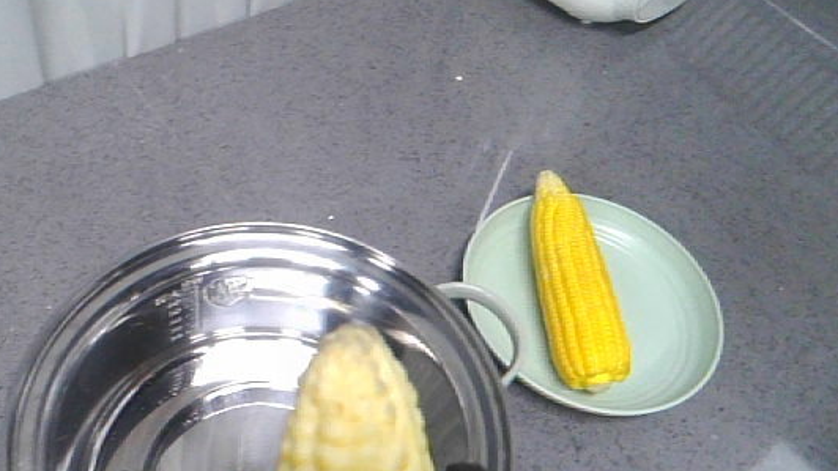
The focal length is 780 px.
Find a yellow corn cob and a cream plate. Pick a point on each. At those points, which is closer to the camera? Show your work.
Yellow corn cob: pixel (585, 328), depth ≈ 54.1 cm
Cream plate: pixel (670, 303), depth ≈ 61.1 cm
Comparison: 54.1 < 61.1
Answer: yellow corn cob
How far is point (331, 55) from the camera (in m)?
0.727
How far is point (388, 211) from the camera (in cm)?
63.4
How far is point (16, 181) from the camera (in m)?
0.589
